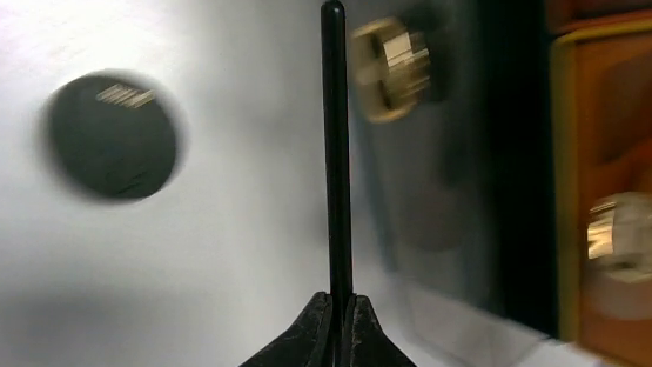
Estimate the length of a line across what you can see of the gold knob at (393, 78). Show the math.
Real span ≈ 5.4 cm
Opposite edges: (379, 20), (403, 115)
Span in pixels = √((403 - 379)² + (115 - 20)²) = 98 px
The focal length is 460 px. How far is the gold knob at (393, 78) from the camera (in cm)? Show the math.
Distance = focal length · real span / span in pixels = 460 · 5.4 / 98 = 25.3 cm
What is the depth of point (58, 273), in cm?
24.3
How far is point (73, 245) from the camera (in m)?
0.245
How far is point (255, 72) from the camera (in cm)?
28.5
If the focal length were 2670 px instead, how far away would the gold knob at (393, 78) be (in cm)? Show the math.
Distance = focal length · real span / span in pixels = 2670 · 5.4 / 98 = 147.1 cm
